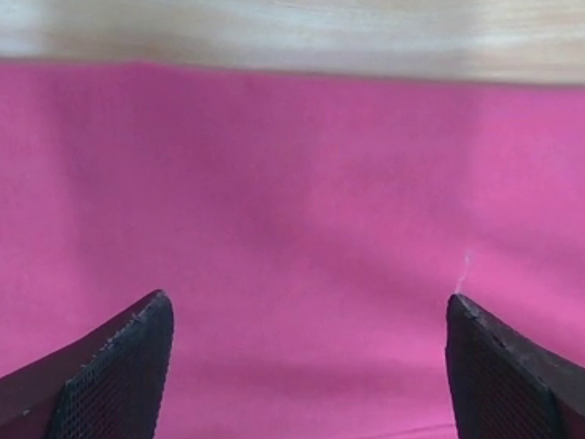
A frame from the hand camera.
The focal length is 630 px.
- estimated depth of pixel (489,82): 0.205 m
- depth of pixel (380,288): 0.218 m
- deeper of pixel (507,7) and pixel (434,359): Pixel (434,359)
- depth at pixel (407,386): 0.235 m
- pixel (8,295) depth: 0.188 m
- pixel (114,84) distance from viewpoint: 0.177 m
